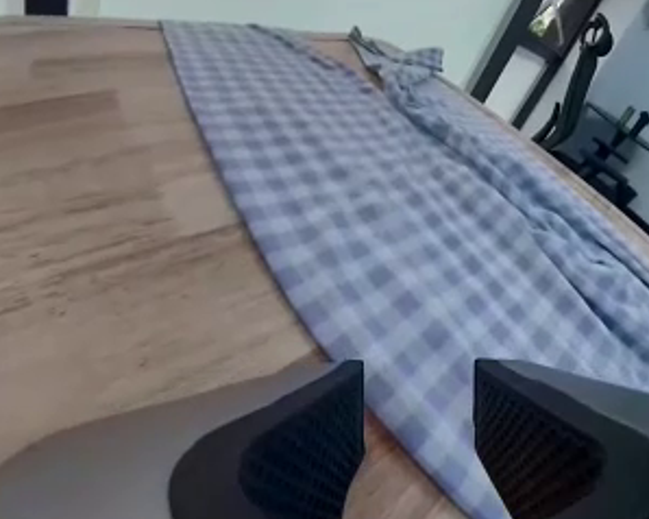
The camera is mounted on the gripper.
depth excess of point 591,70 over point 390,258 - 88.2 cm
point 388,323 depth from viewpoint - 15.7 cm
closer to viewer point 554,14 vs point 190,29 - point 190,29
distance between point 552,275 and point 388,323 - 13.4 cm
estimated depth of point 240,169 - 20.2 cm
